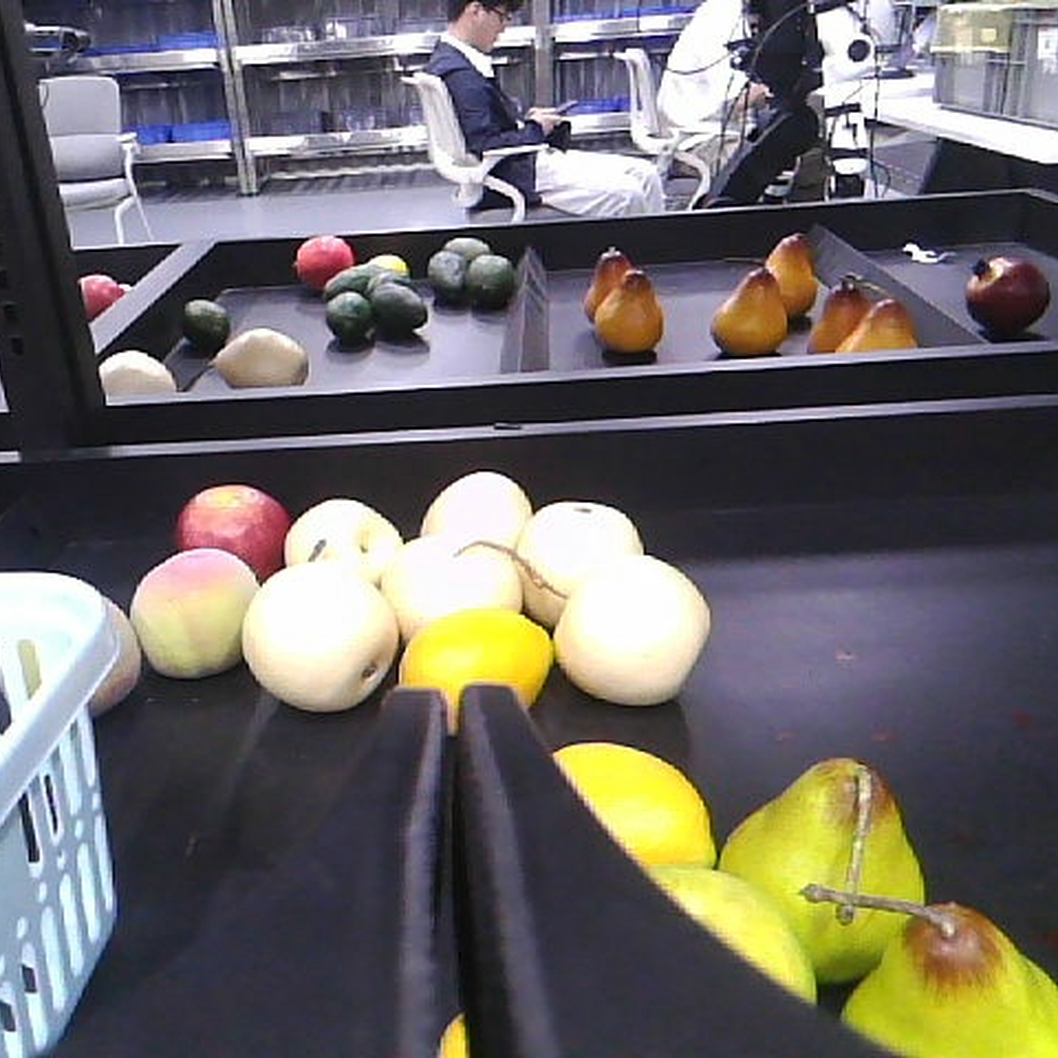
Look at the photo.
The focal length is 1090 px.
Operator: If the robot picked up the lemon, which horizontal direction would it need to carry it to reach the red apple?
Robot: right
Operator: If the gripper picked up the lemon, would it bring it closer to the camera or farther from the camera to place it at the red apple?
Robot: farther
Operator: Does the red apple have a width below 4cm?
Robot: no
